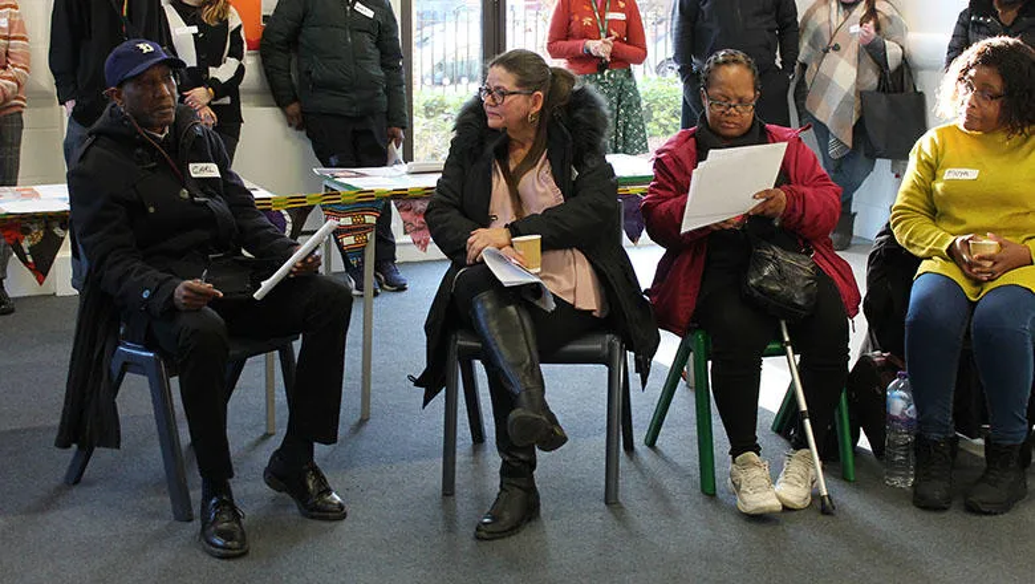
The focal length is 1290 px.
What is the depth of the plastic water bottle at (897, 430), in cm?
333.2
